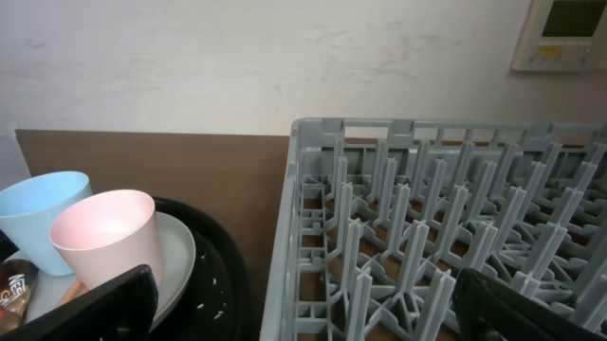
What direction should the gripper shift laterally to get closer to the small pink cup at (104, 232)?
A: left
B: right

A: left

Holding the gripper in place, does the small light-blue cup at (38, 213) have to shift left to align with it horizontally?
A: Yes
B: No

B: No

